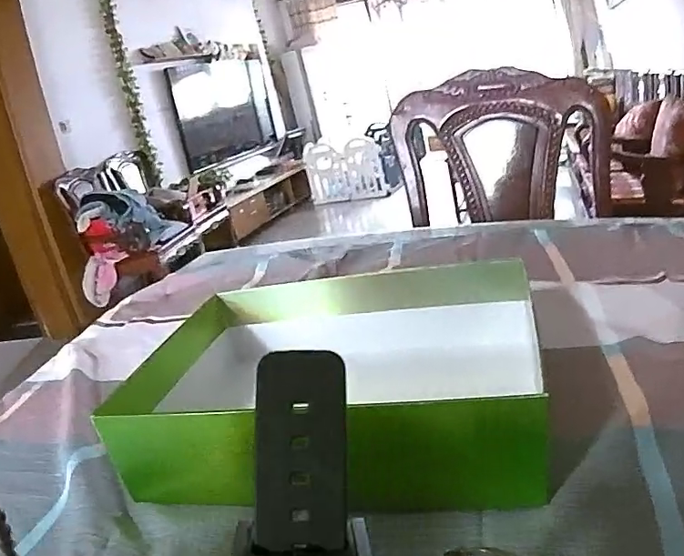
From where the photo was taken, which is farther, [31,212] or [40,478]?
[31,212]

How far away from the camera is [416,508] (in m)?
0.293

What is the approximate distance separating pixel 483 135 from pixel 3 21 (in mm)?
3179

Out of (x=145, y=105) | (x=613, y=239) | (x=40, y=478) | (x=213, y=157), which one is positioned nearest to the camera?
(x=40, y=478)

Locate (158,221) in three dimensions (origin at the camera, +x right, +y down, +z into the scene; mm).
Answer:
(-1101, -373, 3298)

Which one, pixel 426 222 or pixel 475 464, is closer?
pixel 475 464

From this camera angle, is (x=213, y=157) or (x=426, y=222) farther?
(x=213, y=157)

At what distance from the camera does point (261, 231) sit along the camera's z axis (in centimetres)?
458.5

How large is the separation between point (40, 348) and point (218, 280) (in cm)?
304.7

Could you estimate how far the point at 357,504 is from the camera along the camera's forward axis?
0.989 ft

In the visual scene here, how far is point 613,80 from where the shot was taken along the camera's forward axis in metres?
4.118

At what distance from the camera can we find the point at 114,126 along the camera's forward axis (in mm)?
3778

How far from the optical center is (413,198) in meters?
1.151

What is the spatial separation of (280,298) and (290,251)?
37.6cm

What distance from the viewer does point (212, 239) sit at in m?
3.931

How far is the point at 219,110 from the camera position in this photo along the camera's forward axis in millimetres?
4933

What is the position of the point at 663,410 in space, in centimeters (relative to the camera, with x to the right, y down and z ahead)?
(22.1, 7.9, 33.0)

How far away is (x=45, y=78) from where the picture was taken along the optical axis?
125.05 inches

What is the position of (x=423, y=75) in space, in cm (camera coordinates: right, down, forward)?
(87.2, -219.6, 572.4)

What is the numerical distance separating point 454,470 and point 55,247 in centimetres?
338.7

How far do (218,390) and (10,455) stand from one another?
219 millimetres

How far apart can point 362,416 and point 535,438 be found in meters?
0.089

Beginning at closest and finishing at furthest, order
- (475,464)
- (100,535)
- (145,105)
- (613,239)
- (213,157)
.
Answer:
1. (475,464)
2. (100,535)
3. (613,239)
4. (145,105)
5. (213,157)
